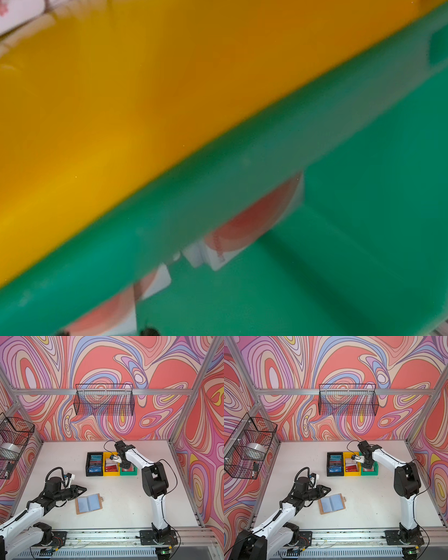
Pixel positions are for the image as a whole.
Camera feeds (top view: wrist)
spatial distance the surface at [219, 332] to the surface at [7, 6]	13.3 cm
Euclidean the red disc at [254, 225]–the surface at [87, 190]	12.9 cm
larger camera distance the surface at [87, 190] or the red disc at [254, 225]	the red disc at [254, 225]
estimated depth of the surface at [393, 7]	6.5 cm
